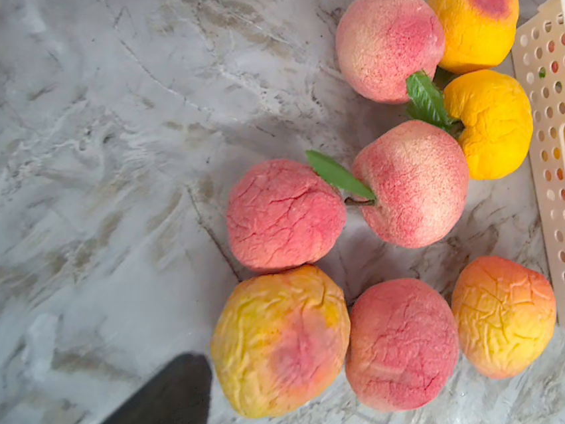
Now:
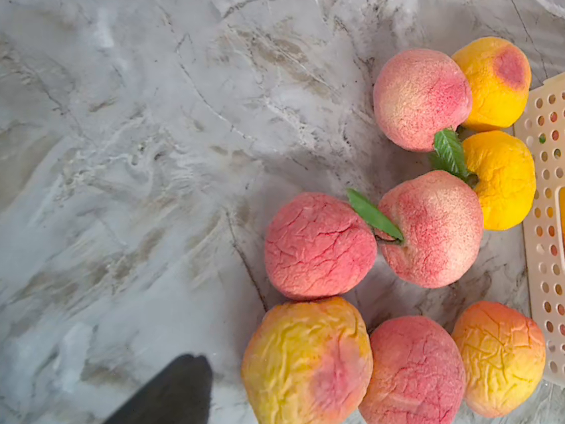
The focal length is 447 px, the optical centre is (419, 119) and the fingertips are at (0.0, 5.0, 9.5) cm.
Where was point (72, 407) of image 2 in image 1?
[46, 395]
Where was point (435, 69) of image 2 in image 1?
[393, 7]
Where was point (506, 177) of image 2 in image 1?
[493, 120]
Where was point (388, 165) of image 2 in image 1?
[366, 122]
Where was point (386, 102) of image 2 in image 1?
[344, 53]
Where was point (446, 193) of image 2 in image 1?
[415, 144]
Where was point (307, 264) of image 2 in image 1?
[262, 235]
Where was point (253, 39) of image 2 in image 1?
[199, 4]
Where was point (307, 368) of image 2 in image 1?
[265, 344]
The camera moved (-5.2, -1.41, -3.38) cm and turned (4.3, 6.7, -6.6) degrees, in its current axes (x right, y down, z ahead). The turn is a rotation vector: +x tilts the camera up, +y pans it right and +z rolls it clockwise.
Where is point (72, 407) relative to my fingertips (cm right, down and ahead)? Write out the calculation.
Match in image 1: (46, 395)
Lens distortion: small
Corrected for the turn = (46, 395) rotated by (-4.3, -6.7, 6.6) degrees = (-115, 425)
Parallax in x = -115 - 72 = -187 px
Pixels from centre = -115 - 419 = -534 px
Depth = (focal length * move right - pixels from centre * move ahead) / parallax = (447 * (-5.2) - (-534) * (-3.38)) / (-187) = (-2324.4 - 1804.92) / (-187) = -4129.32 / (-187) = 22.1 cm
Right of the camera ~ -17.2 cm
Down from the camera ~ 13.3 cm
From the fingertips = (right, down, depth) - fingertips = (-17.2, 13.3, 22.1) - (0.0, 5.0, 9.5) = (-17.2, 8.3, 12.6) cm
Between the fingers? no
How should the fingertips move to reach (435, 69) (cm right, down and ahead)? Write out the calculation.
Match in image 1: (393, 7)
Lens distortion: small
Corrected for the turn = (393, 7) rotated by (-4.3, -6.7, 6.6) degrees = (352, 36)
Parallax in x = 352 - 435 = -83 px
Pixels from centre = 352 - 419 = -67 px
Depth = (focal length * move right - pixels from centre * move ahead) / parallax = (447 * (-5.2) - (-67) * (-3.38)) / (-83) = (-2324.4 - 226.46) / (-83) = -2550.86 / (-83) = 30.7 cm
Right of the camera ~ 1.1 cm
Down from the camera ~ -3.2 cm
From the fingertips = (right, down, depth) - fingertips = (1.1, -3.2, 30.7) - (0.0, 5.0, 9.5) = (1.1, -8.2, 21.2) cm
Between the fingers? no
